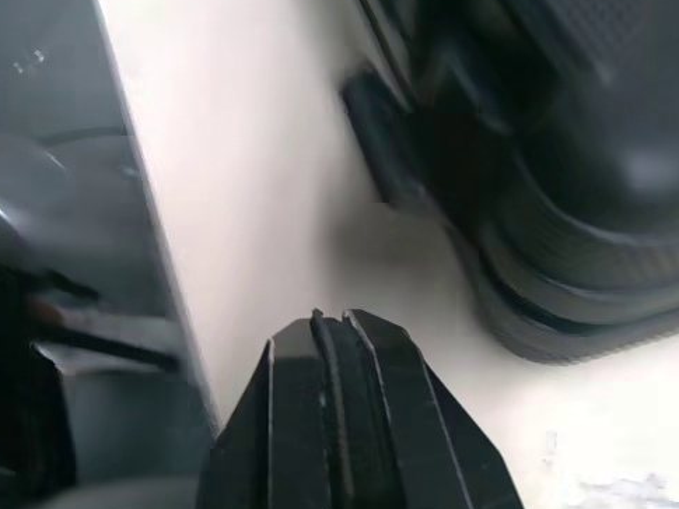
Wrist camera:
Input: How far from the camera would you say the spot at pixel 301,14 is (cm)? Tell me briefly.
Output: In this image, the depth of the spot at pixel 301,14 is roughly 16.0 cm.
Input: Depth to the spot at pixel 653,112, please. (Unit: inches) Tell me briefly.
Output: The spot at pixel 653,112 has a depth from the camera of 2.5 in.
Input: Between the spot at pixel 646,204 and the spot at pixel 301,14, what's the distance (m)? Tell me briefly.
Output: The distance from the spot at pixel 646,204 to the spot at pixel 301,14 is 0.124 m.
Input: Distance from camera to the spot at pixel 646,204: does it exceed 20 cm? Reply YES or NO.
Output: NO
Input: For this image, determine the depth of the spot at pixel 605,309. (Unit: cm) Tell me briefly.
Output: The depth of the spot at pixel 605,309 is 8.2 cm.
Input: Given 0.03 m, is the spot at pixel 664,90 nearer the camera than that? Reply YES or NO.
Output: NO
